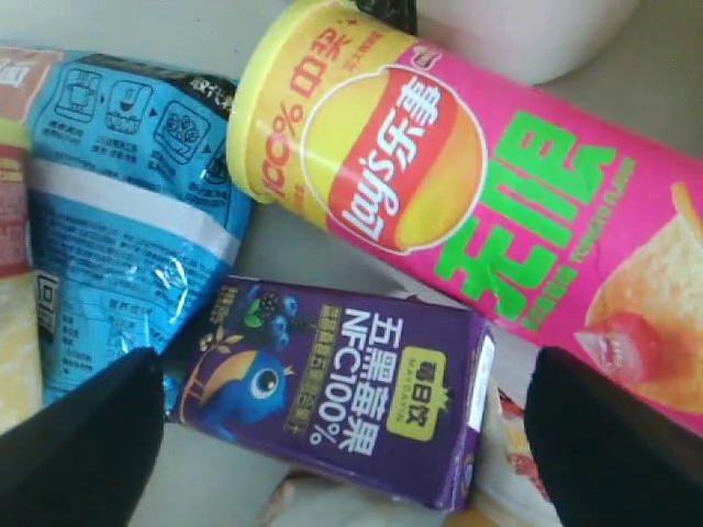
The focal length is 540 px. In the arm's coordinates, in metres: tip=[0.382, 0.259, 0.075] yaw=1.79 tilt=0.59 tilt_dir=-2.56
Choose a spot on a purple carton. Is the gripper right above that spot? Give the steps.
Purple carton: pixel (331, 401)
Going straight down, the gripper lands at: (367, 377)
Error right in the image ≈ -0.011 m
Error up in the image ≈ -0.007 m
Image right, in the arm's axes = (cos(yaw), sin(yaw)) = (cos(1.79), sin(1.79)) = (-0.217, 0.976)
Image up, in the arm's axes = (-sin(yaw), cos(yaw)) = (-0.976, -0.217)
Move = error right × image right + error up × image up = -0.011 × (-0.217, 0.976) + (-0.007) × (-0.976, -0.217) = (0.009, -0.009) m
New position = tip + move = (0.382, 0.259) + (0.009, -0.009) = (0.391, 0.250) m
Distance to move = √(0.009² + (-0.009)²) = 0.013 m
Lined up (within 0.02 m)? 0.013 < 0.02, so yes
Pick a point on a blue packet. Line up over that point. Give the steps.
Blue packet: pixel (122, 210)
Going straight down, the gripper lands at: (367, 377)
Error right in the image ≈ -0.079 m
Error up in the image ≈ 0.049 m
Image right, in the arm's axes = (cos(yaw), sin(yaw)) = (cos(1.79), sin(1.79)) = (-0.217, 0.976)
Image up, in the arm's axes = (-sin(yaw), cos(yaw)) = (-0.976, -0.217)
Move = error right × image right + error up × image up = -0.079 × (-0.217, 0.976) + 0.049 × (-0.976, -0.217) = (-0.031, -0.088) m
New position = tip + move = (0.382, 0.259) + (-0.031, -0.088) = (0.351, 0.171) m
Distance to move = √((-0.031)² + (-0.088)²) = 0.093 m
Already lined up (within 0.02 m)? 0.093 ≥ 0.02, so no
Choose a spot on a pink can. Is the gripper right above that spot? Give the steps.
Pink can: pixel (494, 210)
Going straight down, the gripper lands at: (367, 377)
Error right in the image ≈ 0.034 m
Error up in the image ≈ 0.042 m
Image right, in the arm's axes = (cos(yaw), sin(yaw)) = (cos(1.79), sin(1.79)) = (-0.217, 0.976)
Image up, in the arm's axes = (-sin(yaw), cos(yaw)) = (-0.976, -0.217)
Move = error right × image right + error up × image up = 0.034 × (-0.217, 0.976) + 0.042 × (-0.976, -0.217) = (-0.048, 0.024) m
New position = tip + move = (0.382, 0.259) + (-0.048, 0.024) = (0.334, 0.283) m
Distance to move = √((-0.048)² + 0.024²) = 0.054 m
Lined up (within 0.02 m)? 0.054 ≥ 0.02, so no
